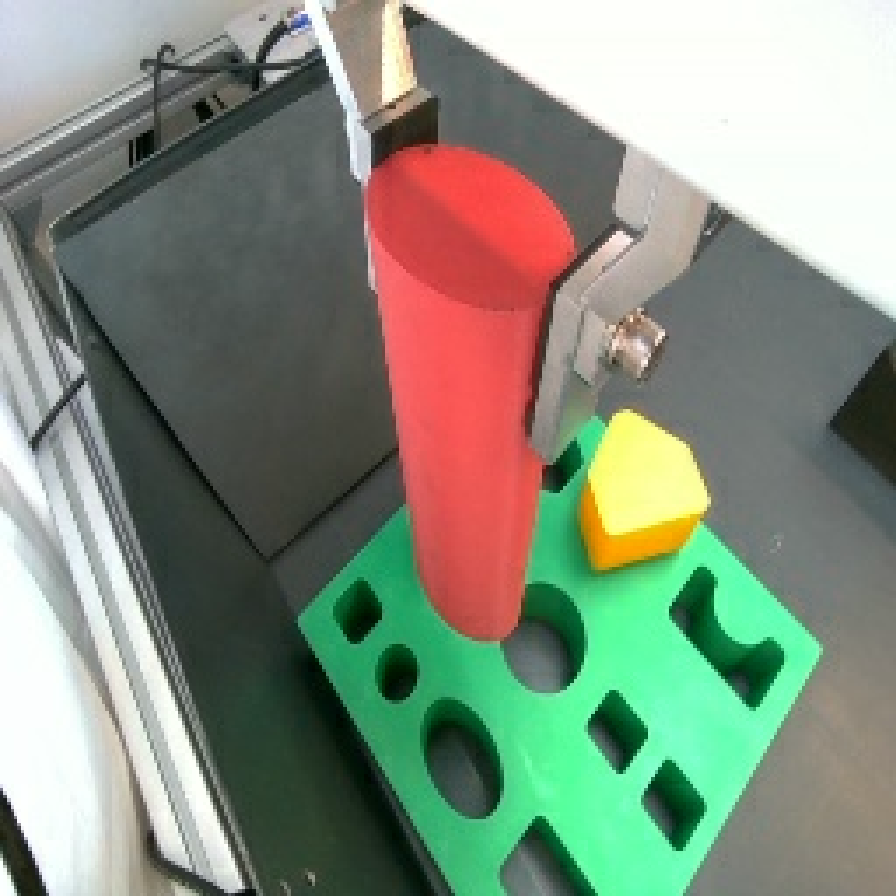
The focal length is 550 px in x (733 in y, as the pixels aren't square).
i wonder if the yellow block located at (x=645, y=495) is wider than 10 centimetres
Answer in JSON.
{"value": false}
